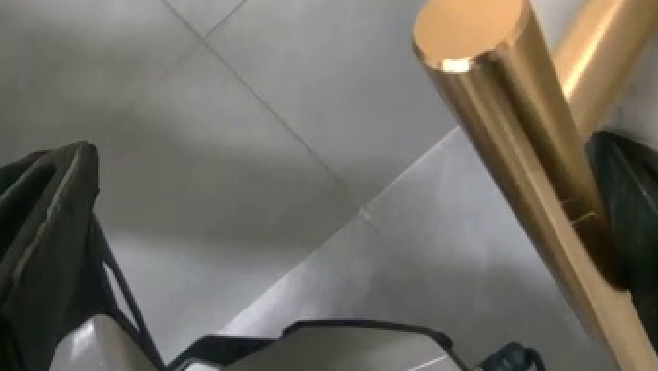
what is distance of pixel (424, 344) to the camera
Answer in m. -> 0.56 m.
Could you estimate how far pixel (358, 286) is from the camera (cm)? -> It's 89 cm away.
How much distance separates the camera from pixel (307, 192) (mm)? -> 838 mm from the camera.
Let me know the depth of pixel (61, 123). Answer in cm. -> Close to 63 cm.
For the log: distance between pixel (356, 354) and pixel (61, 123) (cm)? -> Best guess: 37 cm.
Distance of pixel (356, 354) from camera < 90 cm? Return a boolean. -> true
